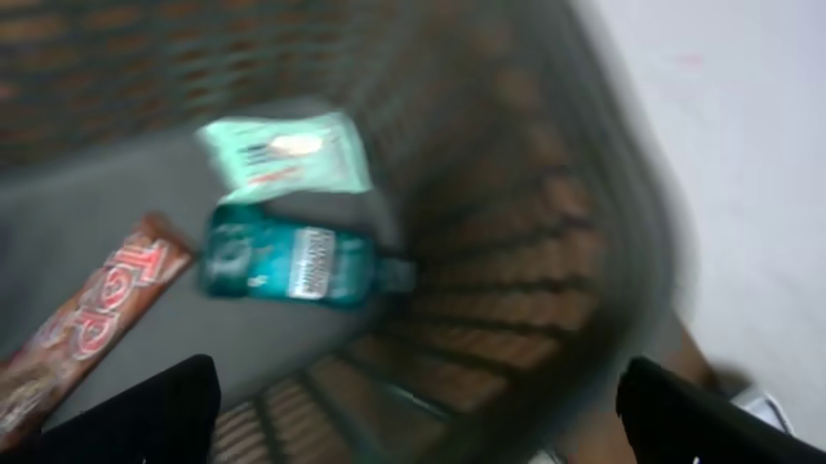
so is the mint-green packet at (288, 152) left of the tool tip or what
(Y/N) Y
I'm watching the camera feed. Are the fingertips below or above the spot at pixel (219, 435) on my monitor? The fingertips appear above the spot at pixel (219, 435) in the shot.
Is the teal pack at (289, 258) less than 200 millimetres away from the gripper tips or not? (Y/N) N
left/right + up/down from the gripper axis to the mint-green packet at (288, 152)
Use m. The in-plane displacement from the gripper axis to the mint-green packet at (288, 152) amounts to 0.112 metres left and 0.026 metres down.
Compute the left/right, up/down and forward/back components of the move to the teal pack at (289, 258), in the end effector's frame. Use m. In the end effector's own frame, reaching the teal pack at (289, 258) takes a move of 0.101 metres left, 0.094 metres down and 0.222 metres forward.
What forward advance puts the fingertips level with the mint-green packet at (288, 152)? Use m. Something like 0.289 metres.
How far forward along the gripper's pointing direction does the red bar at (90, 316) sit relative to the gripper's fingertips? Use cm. Around 16.8 centimetres forward.
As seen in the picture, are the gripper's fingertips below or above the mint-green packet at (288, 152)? In the picture, the gripper's fingertips are below the mint-green packet at (288, 152).
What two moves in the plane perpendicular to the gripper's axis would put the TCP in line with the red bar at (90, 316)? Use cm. The sideways and vertical offset from the gripper's axis to the red bar at (90, 316) is 23.2 centimetres left and 11.2 centimetres down.
